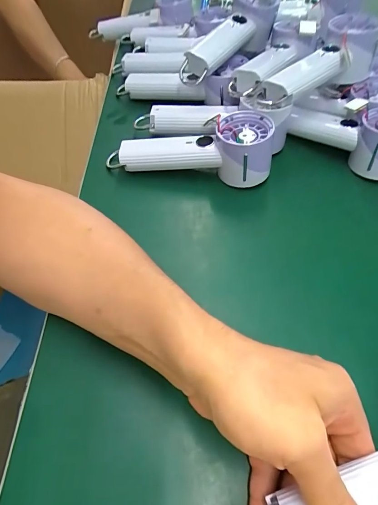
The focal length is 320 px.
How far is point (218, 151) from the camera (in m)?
0.347
